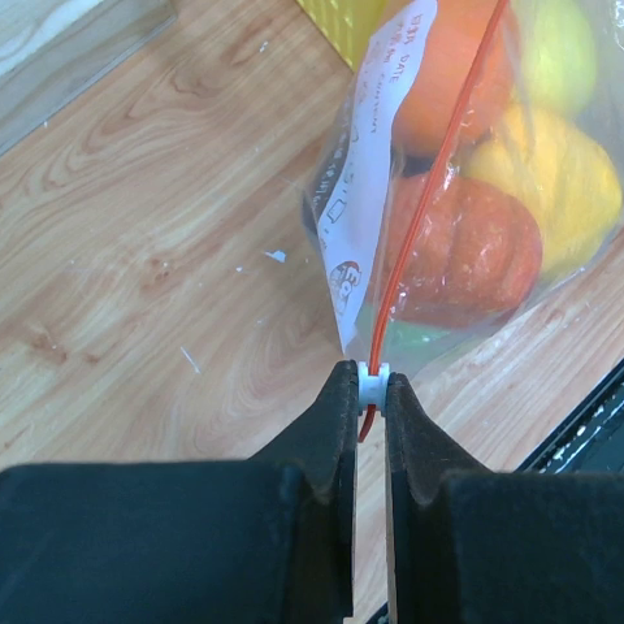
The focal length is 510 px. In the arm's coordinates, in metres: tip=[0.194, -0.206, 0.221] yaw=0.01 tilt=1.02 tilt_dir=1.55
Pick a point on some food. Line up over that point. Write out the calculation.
Food: pixel (443, 285)
Going straight down, the gripper lands at: (359, 387)
Error right in the image ≈ 0.025 m
Error up in the image ≈ 0.035 m
Image right, in the arm's axes = (cos(yaw), sin(yaw)) = (cos(0.01), sin(0.01)) = (1.000, 0.010)
Image up, in the arm's axes = (-sin(yaw), cos(yaw)) = (-0.010, 1.000)
Move = error right × image right + error up × image up = 0.025 × (1.000, 0.010) + 0.035 × (-0.010, 1.000) = (0.025, 0.035) m
New position = tip + move = (0.194, -0.206) + (0.025, 0.035) = (0.219, -0.171) m
Length of the move = √(0.025² + 0.035²) = 0.043 m
Lined up to begin with (within 0.02 m)? 0.043 ≥ 0.02, so no
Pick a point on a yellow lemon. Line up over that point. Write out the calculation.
Yellow lemon: pixel (557, 185)
Going straight down, the gripper lands at: (359, 387)
Error right in the image ≈ 0.078 m
Error up in the image ≈ 0.085 m
Image right, in the arm's axes = (cos(yaw), sin(yaw)) = (cos(0.01), sin(0.01)) = (1.000, 0.010)
Image up, in the arm's axes = (-sin(yaw), cos(yaw)) = (-0.010, 1.000)
Move = error right × image right + error up × image up = 0.078 × (1.000, 0.010) + 0.085 × (-0.010, 1.000) = (0.077, 0.086) m
New position = tip + move = (0.194, -0.206) + (0.077, 0.086) = (0.271, -0.120) m
Length of the move = √(0.077² + 0.086²) = 0.115 m
Lined up to begin with (within 0.02 m)? 0.115 ≥ 0.02, so no
